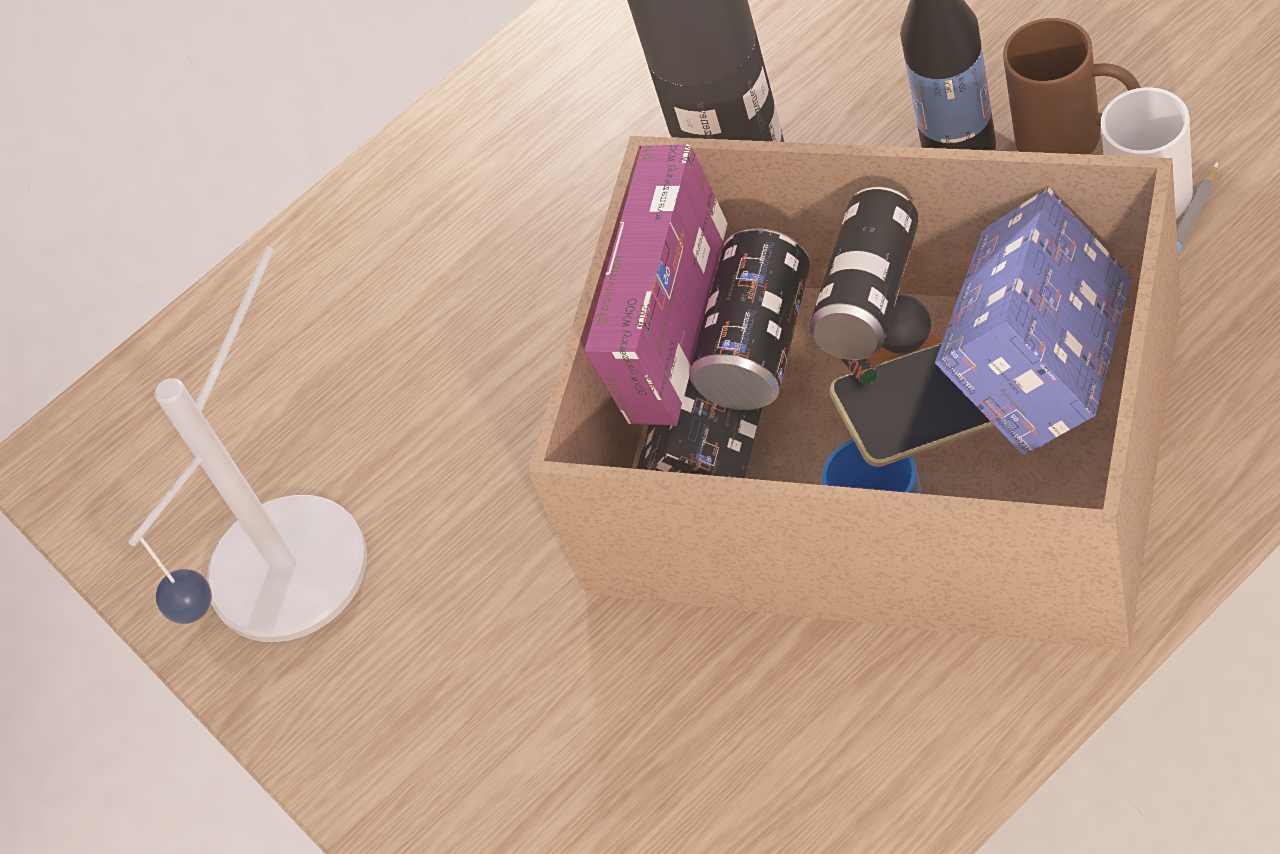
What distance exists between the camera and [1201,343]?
1.772 m

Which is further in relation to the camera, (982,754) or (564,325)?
(564,325)

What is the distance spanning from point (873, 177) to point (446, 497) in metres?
0.413

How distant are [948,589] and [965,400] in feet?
0.454

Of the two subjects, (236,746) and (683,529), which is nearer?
(683,529)

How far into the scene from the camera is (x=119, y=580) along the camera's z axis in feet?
6.139

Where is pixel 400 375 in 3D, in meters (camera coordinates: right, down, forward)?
(-0.194, -0.042, 1.924)

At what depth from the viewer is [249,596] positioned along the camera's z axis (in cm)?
181.7

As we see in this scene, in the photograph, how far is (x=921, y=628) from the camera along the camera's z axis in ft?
5.541

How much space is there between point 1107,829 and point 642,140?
1027mm

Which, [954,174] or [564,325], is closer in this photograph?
[954,174]

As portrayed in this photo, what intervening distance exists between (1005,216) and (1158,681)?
0.943 m

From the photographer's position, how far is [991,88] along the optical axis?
77.02 inches

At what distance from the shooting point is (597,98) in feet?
6.718

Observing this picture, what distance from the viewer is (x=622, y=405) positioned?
5.520 feet

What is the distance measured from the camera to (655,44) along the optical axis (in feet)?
5.886

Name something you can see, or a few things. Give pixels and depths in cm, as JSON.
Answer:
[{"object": "box", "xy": [1035, 322], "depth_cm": 160.1}]

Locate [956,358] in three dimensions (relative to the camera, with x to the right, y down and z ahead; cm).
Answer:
(21.4, -4.6, 160.4)
